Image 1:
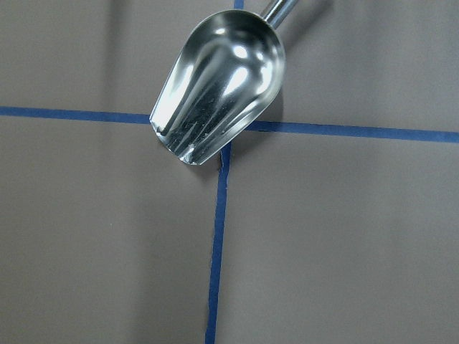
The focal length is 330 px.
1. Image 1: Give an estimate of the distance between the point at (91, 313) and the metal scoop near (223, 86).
about 26.6 centimetres
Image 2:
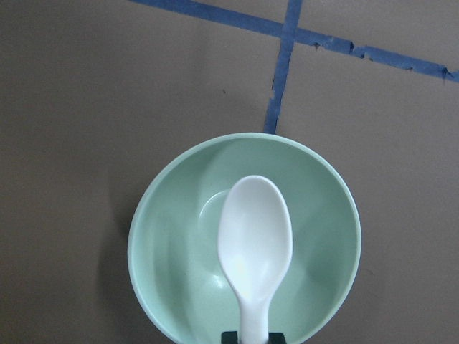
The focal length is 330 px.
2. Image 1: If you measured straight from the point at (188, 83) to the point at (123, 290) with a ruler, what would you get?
about 21.8 centimetres
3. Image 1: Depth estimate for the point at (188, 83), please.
about 31.4 centimetres
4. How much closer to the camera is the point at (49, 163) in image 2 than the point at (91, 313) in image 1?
11.9 centimetres
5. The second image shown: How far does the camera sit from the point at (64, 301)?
about 23.4 centimetres
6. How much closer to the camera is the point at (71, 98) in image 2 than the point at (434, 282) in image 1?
8.8 centimetres
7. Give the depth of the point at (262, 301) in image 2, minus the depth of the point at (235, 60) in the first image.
-15.6 centimetres
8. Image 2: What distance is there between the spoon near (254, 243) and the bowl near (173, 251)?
about 7.6 centimetres
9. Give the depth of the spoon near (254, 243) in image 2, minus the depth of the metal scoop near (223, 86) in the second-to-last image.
-14.8 centimetres
